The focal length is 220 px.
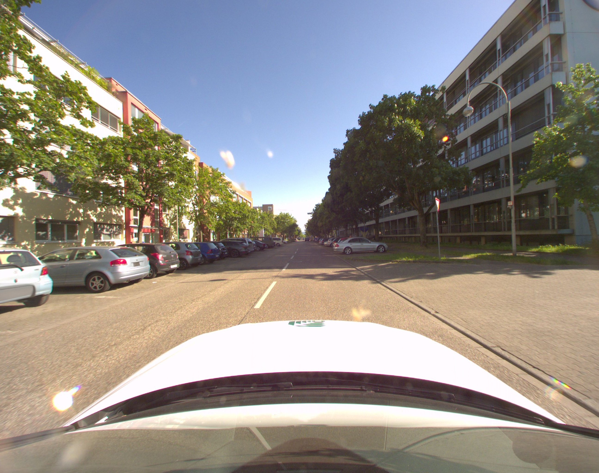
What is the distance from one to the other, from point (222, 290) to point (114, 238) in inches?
852

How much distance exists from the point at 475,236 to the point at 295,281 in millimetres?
25527

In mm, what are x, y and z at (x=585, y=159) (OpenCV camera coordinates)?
(12464, -3335, 9927)

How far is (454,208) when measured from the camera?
27.8 m

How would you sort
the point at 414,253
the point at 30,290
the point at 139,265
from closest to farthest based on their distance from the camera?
the point at 30,290
the point at 139,265
the point at 414,253

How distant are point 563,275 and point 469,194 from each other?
22734mm

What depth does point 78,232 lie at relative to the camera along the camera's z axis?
57.4ft

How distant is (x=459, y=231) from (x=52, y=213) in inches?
1509

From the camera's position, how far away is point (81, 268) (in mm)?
6966

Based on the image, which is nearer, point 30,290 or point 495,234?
point 30,290

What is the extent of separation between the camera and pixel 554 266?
783cm

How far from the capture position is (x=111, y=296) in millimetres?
6477

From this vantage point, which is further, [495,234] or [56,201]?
[495,234]

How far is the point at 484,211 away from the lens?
23.3 m

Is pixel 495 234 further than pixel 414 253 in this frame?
Yes

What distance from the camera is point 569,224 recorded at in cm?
1566

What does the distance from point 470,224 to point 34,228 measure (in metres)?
38.1

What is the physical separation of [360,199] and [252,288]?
1906 centimetres

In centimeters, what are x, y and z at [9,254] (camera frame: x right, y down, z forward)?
(-661, 43, 504)

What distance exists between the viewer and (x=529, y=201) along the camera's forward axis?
19101 mm

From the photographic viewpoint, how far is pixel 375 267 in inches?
422

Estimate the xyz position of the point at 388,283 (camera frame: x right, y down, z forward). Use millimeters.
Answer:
(2754, 1540, 7315)

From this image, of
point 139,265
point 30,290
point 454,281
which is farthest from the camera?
point 139,265
